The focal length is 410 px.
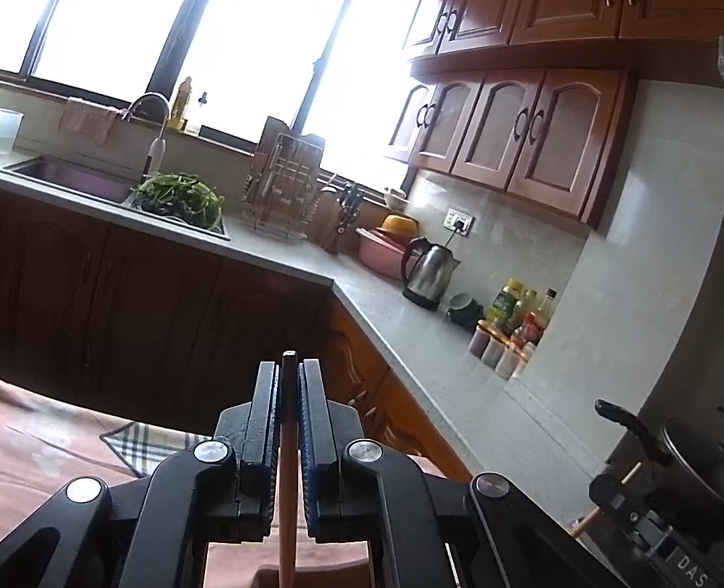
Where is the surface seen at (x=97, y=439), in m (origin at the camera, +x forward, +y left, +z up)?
(0.385, 0.293, -0.176)

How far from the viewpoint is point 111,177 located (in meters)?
1.33

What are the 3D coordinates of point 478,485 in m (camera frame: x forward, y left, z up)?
(0.072, -0.024, -0.036)

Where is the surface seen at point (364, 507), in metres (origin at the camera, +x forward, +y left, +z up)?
(0.071, -0.002, -0.040)

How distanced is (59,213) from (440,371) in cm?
109.5

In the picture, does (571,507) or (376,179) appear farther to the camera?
(376,179)

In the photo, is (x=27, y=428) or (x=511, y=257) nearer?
(x=27, y=428)

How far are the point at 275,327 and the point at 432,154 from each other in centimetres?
85.1

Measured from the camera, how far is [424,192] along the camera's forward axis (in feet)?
6.57

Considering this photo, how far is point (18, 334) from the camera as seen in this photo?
3.236 ft

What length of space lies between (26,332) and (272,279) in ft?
2.74

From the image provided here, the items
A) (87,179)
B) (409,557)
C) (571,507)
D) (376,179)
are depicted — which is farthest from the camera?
(376,179)

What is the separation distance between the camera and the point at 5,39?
42.18 inches

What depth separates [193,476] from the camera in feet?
0.22

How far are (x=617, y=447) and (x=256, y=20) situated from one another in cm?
202.2

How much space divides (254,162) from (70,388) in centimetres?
105.8

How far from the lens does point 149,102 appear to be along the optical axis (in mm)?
1363

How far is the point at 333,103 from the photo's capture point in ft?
6.01

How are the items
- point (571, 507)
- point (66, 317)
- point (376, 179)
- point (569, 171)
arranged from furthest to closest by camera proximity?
point (376, 179)
point (66, 317)
point (569, 171)
point (571, 507)

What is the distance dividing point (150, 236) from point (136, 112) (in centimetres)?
69.4

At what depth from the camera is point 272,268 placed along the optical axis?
4.029 feet

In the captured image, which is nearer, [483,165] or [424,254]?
[483,165]

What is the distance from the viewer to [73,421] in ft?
1.27
